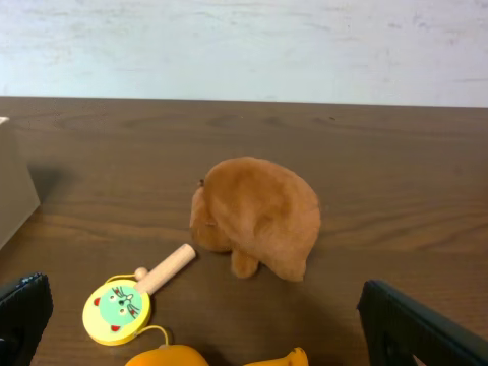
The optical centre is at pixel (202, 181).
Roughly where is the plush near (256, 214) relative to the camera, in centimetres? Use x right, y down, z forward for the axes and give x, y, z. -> (4.0, 2.4, 24.5)
